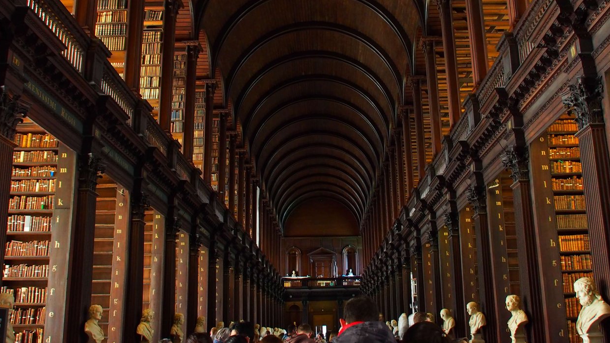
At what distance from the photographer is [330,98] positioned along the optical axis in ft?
98.9

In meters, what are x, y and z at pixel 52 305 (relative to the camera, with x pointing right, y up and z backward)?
(-3.31, -1.75, -8.41)

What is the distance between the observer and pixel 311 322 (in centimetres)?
4132

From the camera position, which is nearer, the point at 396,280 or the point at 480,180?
the point at 480,180

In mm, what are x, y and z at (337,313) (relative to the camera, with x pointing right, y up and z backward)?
(2066, -8942, -39975)

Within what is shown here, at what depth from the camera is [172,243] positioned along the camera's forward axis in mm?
13125

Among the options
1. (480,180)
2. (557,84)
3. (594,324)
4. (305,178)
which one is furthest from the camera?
(305,178)

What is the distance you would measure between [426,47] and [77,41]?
10039 mm

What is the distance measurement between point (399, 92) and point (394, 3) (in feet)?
12.4

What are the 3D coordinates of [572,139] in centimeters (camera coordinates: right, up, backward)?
(387, 46, -900)

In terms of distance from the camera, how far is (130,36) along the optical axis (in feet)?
36.7

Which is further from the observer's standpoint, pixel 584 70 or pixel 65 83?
pixel 65 83

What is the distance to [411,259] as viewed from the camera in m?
20.2

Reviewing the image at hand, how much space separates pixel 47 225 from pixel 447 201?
8.18m

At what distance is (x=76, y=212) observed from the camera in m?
8.77

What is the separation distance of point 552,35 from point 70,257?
6.77 metres

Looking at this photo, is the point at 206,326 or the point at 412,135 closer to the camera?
the point at 206,326

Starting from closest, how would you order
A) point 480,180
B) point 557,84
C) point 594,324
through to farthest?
point 594,324, point 557,84, point 480,180

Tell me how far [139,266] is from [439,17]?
389 inches

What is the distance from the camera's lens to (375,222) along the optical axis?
113 ft

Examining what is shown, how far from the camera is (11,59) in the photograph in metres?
6.74

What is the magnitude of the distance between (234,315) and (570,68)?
16.3 metres

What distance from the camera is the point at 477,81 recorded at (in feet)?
37.1
